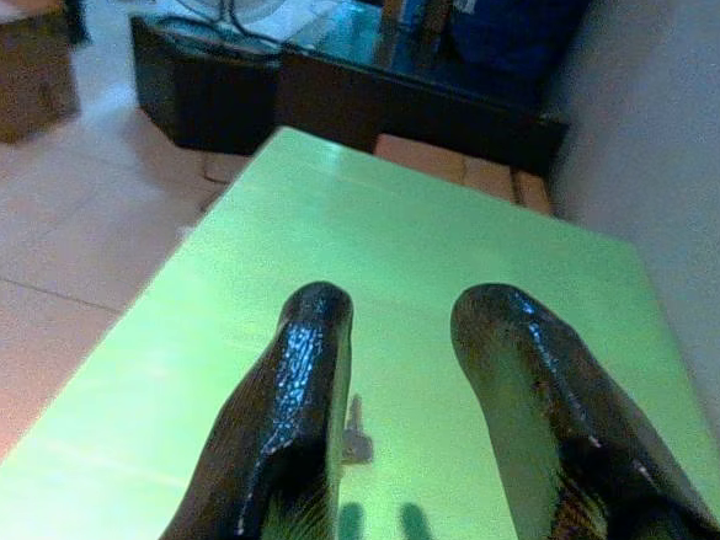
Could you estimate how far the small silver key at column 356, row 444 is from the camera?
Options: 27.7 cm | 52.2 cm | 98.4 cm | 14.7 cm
27.7 cm

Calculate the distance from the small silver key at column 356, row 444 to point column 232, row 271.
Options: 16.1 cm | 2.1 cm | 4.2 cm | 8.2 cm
16.1 cm

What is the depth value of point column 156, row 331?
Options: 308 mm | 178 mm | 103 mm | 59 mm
308 mm

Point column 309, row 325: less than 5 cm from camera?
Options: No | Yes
No

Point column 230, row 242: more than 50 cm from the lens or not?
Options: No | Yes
No

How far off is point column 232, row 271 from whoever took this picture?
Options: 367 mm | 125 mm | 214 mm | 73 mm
367 mm

